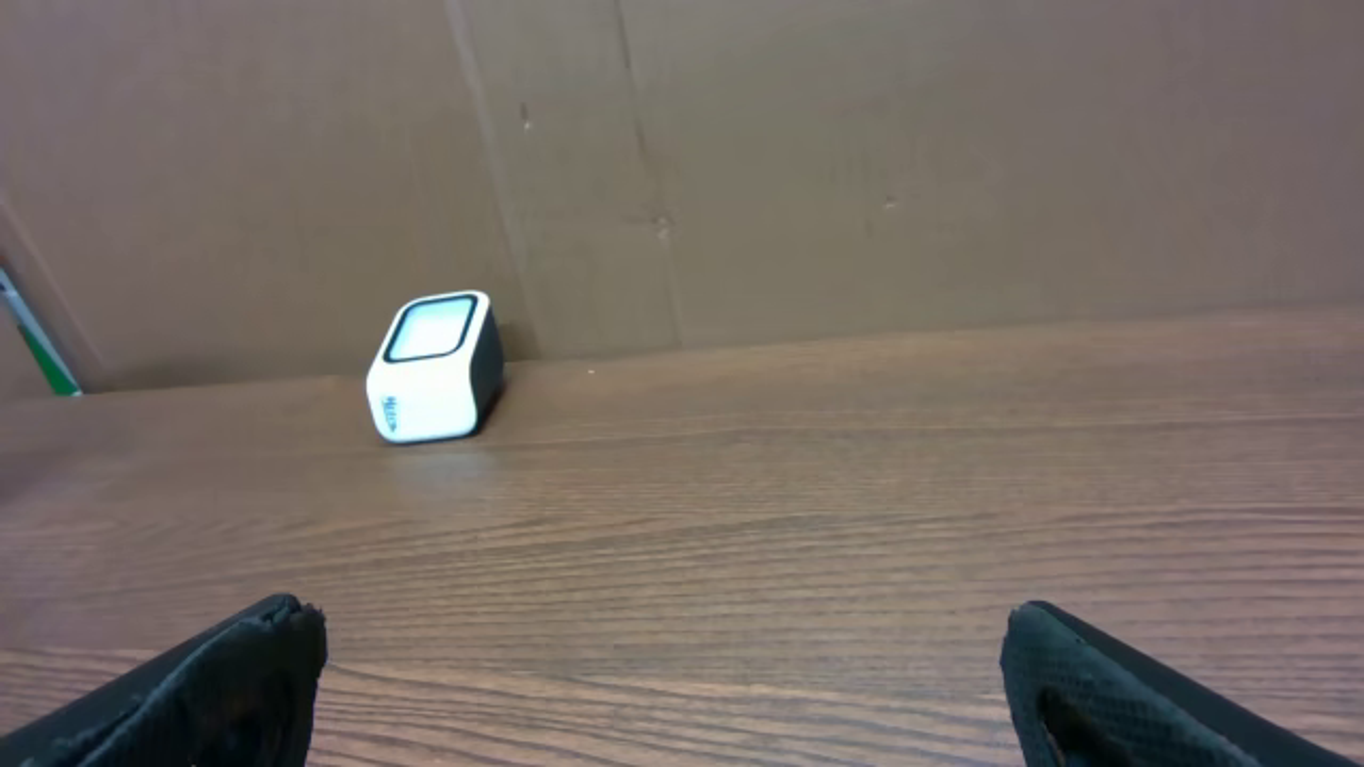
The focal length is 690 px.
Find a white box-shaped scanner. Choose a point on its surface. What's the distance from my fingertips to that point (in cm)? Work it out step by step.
Where the fingertips would meet: pixel (674, 634), depth ~ 9.5 cm
White box-shaped scanner: pixel (433, 384), depth ~ 54.9 cm
Forward = object depth - fingertip depth = 54.9 - 9.5 = 45.4 cm
Right of the fingertips ~ -19.2 cm
Down from the fingertips ~ -3.2 cm
Distance = sqrt(forward**2 + right**2 + down**2) = sqrt(45.4**2 + (-19.2)**2 + (-3.2)**2) = 49.4 cm
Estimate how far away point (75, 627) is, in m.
0.427
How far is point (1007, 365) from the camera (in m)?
0.523
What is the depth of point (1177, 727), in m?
0.062
